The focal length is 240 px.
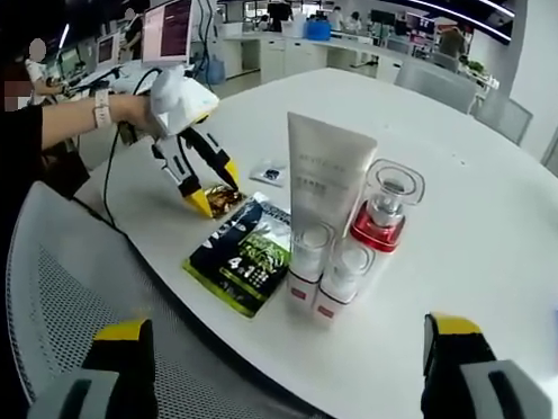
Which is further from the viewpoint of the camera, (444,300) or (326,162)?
(444,300)

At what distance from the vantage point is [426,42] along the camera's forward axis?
2860 millimetres

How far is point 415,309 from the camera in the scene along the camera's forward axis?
22.4cm

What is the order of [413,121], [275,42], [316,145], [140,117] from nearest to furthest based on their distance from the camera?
[316,145] → [140,117] → [413,121] → [275,42]

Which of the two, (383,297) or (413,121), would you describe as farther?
(413,121)

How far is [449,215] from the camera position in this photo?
32.6 cm

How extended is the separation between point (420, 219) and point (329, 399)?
0.940 feet

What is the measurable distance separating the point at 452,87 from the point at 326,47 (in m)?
2.113

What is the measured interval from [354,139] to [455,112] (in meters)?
1.009

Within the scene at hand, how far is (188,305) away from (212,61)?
3.711 metres

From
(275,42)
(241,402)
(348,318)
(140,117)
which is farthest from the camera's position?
(275,42)

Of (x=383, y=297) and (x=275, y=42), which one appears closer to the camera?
(x=383, y=297)

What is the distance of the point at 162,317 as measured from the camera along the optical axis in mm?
234

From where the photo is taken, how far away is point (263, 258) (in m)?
0.278

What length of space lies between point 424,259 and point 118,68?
5.388 feet

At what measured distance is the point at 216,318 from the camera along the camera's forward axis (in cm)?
22.8

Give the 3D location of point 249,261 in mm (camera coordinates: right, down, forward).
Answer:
(-36, 62, 275)

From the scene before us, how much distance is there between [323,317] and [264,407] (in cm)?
11.2

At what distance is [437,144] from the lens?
50.0cm

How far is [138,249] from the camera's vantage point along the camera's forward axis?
0.289 meters

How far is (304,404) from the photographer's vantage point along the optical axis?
6.68 inches

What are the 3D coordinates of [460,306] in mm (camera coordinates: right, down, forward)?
(229, 122, 216)

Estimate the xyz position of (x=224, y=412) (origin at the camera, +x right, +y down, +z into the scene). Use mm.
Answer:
(-55, 192, 160)
